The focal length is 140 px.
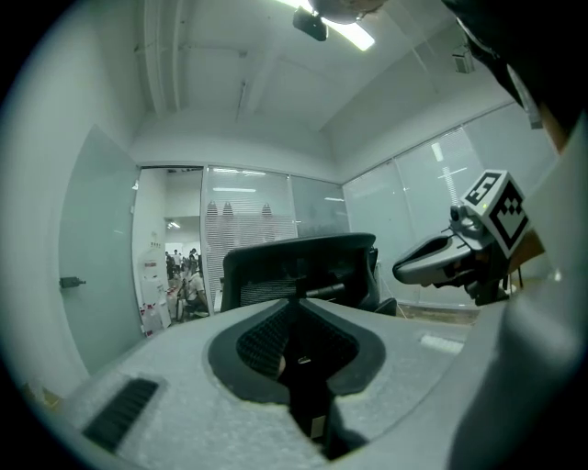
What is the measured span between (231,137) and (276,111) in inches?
38.97

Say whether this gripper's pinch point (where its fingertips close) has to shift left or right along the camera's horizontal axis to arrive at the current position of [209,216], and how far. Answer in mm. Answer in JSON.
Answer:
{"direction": "left", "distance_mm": 1064}

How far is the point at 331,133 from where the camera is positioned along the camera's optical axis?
268.8 cm

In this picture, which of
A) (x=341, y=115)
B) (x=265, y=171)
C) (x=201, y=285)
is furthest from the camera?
(x=341, y=115)

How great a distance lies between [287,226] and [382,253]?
1.61 metres

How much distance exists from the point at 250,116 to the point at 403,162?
2592mm

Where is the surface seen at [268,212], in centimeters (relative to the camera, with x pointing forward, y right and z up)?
(190.3, -35.9, 29.0)

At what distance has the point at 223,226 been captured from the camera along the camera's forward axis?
162.3 centimetres

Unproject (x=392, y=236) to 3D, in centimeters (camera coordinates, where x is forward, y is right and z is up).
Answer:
(187.3, 151.0, -4.9)

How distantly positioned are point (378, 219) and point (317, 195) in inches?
43.62

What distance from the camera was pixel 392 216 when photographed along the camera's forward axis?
6.085 ft

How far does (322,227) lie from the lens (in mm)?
2289

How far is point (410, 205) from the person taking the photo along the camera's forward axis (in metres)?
1.62

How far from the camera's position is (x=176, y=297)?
53.13 inches

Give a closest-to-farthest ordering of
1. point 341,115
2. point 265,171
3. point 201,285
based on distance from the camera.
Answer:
point 201,285 → point 265,171 → point 341,115

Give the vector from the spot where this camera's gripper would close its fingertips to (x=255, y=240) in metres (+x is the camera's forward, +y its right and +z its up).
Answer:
(1.676, -0.516, -0.049)

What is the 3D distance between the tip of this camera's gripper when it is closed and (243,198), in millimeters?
1864

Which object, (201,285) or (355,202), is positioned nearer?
(201,285)

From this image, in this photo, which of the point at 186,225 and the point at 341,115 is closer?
the point at 186,225

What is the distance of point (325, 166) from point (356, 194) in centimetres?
77.8

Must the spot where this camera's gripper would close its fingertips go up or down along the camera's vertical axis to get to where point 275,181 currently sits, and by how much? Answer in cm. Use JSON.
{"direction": "up", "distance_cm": 83.0}

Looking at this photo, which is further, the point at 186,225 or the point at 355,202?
the point at 355,202

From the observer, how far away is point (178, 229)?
57.61 inches

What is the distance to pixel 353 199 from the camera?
8.062 feet

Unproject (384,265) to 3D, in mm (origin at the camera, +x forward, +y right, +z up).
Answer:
(2000, 1466, -532)

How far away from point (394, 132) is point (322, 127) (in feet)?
5.04

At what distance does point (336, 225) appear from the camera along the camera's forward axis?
2435 mm
